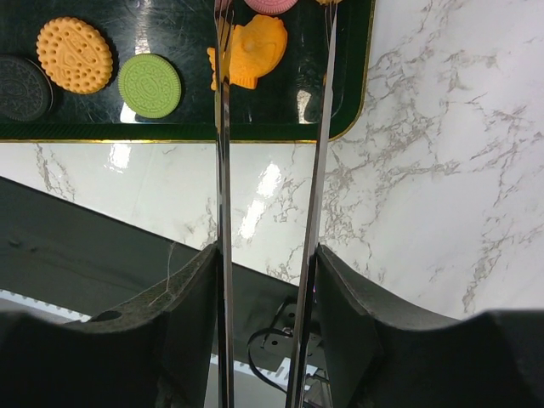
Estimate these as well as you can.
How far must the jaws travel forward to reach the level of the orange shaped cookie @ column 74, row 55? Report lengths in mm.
143 mm
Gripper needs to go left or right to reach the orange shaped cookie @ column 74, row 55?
left
